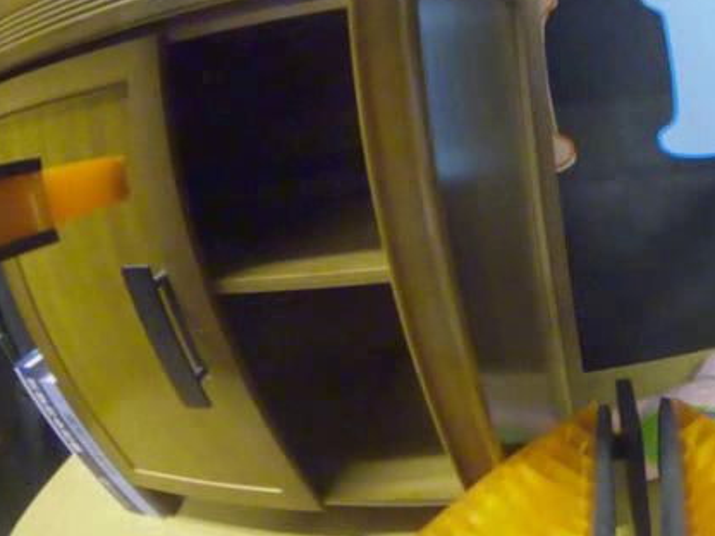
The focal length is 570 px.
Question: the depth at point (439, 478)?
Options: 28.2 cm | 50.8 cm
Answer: 50.8 cm

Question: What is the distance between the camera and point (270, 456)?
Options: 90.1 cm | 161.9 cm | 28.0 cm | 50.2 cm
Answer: 50.2 cm

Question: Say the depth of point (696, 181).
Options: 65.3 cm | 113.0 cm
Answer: 65.3 cm

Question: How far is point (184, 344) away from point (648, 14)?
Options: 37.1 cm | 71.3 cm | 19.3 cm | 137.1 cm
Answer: 71.3 cm

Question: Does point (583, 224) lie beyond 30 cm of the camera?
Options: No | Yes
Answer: Yes

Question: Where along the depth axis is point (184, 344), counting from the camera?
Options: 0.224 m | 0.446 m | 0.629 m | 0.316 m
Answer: 0.446 m

